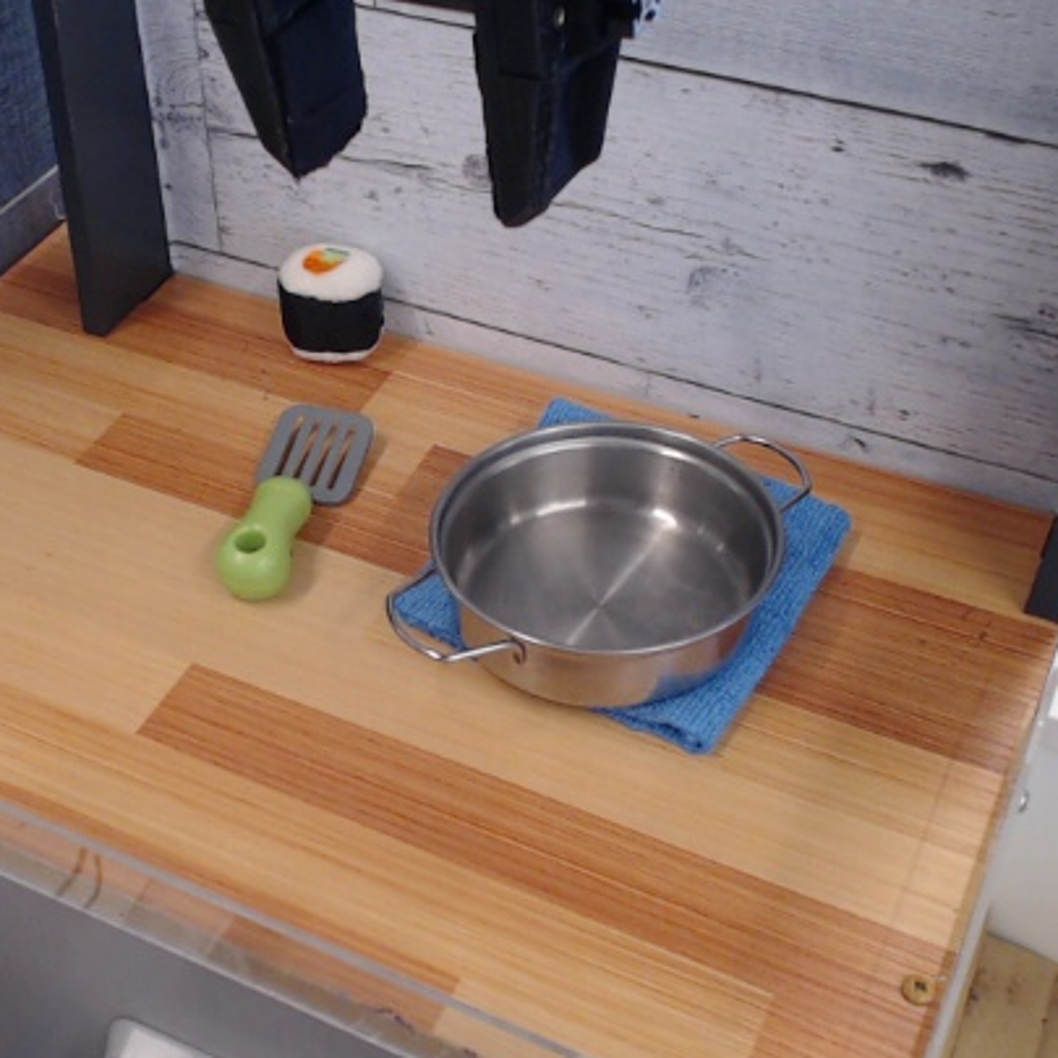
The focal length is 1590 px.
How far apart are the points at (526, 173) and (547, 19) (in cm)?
3.1
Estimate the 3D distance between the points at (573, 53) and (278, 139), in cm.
7.4
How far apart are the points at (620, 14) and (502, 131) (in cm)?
3.1
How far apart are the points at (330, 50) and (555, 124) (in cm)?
6.7
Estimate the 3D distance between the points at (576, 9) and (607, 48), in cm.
2.1
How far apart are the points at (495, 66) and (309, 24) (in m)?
0.059
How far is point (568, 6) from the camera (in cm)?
27.6
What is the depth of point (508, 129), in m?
0.291
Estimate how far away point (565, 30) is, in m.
0.278
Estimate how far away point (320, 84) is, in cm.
33.2
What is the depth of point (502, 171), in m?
0.299
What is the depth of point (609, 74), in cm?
29.9
